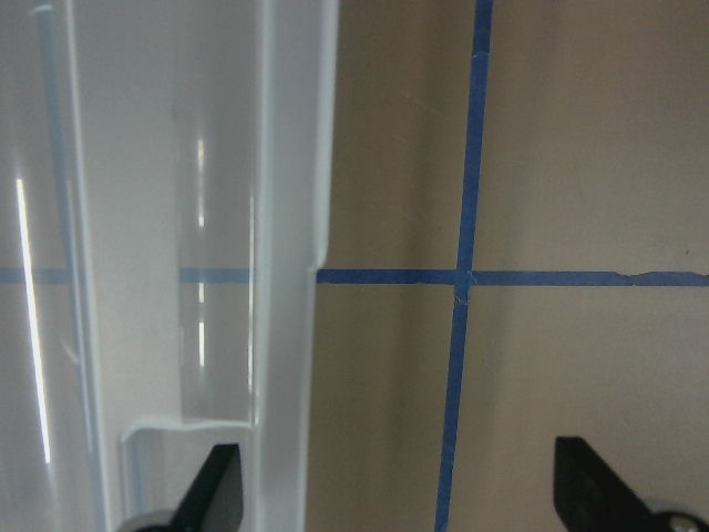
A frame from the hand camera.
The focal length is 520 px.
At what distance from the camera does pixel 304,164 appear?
12.4in
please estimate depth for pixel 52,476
14.1in
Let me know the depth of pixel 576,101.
12.4in
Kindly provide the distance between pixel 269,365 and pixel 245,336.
1.0in
